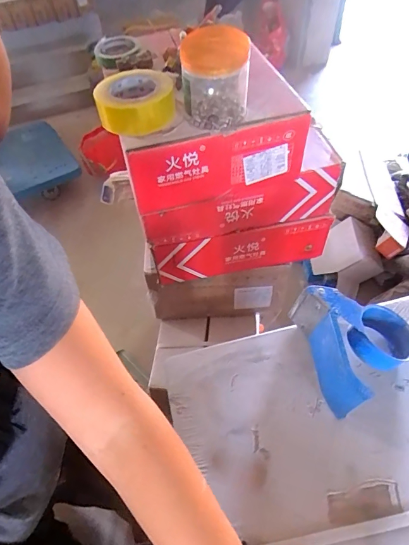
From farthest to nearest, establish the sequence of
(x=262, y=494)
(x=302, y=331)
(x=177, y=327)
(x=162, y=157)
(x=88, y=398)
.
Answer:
(x=177, y=327) → (x=162, y=157) → (x=302, y=331) → (x=262, y=494) → (x=88, y=398)

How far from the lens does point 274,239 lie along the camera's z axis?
0.876 meters

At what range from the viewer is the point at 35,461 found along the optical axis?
37.9cm

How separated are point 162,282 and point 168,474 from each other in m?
0.670

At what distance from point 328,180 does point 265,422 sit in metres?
0.521

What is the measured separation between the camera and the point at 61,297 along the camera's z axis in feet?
0.773

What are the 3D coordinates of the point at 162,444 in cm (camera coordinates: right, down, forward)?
(-3.0, 12.2, 26.4)

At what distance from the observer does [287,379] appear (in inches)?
18.87

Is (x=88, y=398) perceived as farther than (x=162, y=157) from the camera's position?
No

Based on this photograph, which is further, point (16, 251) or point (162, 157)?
point (162, 157)

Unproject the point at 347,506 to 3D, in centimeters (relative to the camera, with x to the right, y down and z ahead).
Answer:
(14.9, 24.4, 38.9)

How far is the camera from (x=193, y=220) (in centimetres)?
77.6

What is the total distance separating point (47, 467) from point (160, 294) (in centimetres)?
64.5

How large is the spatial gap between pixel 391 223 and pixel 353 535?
53.96 inches

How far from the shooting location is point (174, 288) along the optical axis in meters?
1.004

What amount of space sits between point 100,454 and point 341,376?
279 mm

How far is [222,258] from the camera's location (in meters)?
0.894

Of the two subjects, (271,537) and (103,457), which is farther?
(271,537)

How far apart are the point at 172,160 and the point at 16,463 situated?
1.522ft

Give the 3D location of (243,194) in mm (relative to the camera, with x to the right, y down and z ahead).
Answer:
(74, -149, 743)

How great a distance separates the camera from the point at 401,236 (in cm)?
149.5

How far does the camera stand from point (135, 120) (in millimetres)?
578

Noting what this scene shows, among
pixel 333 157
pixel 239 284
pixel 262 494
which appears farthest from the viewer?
pixel 239 284
